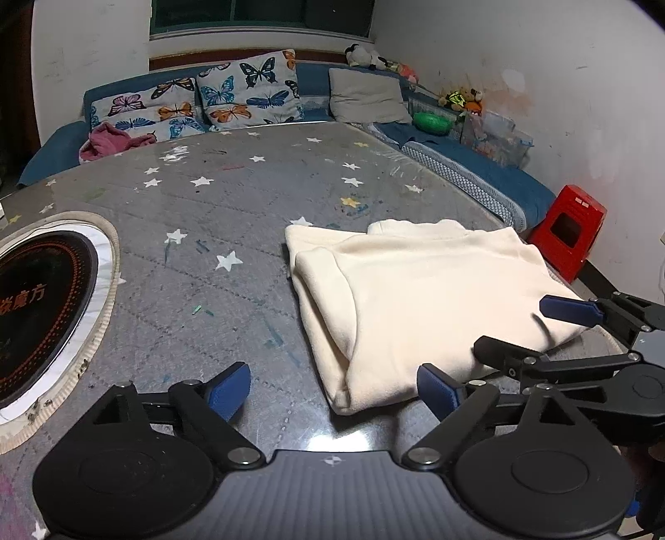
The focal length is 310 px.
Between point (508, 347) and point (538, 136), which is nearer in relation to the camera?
point (508, 347)

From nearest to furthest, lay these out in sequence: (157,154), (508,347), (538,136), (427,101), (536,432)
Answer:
1. (536,432)
2. (508,347)
3. (157,154)
4. (538,136)
5. (427,101)

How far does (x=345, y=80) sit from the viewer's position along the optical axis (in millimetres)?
1736

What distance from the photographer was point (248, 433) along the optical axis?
156mm

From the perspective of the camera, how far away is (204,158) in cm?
40.3

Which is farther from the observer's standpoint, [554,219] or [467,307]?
[554,219]

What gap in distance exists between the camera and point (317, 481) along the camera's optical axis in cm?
5.3

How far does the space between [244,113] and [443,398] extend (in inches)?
70.29

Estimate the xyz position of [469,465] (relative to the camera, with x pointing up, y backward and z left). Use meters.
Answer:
(-0.037, -0.053, -0.029)

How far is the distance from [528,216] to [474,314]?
1.396m

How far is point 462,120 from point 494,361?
2096 millimetres

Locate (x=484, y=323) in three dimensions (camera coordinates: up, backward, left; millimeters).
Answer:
(-23, -206, -110)

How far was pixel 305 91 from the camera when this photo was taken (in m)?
1.709

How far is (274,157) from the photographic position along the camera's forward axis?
42.1cm

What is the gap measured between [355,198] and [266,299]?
0.193m

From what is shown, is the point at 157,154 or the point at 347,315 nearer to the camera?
the point at 347,315

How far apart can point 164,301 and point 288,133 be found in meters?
0.430

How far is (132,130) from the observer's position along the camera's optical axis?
1126 millimetres

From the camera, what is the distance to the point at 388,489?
5.0 cm

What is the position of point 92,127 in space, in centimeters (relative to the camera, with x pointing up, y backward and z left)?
(85.9, -105.9, 125.6)

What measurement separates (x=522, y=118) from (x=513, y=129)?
12.9cm

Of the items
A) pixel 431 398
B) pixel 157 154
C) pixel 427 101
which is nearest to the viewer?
pixel 431 398

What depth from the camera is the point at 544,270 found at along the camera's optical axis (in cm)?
27.5
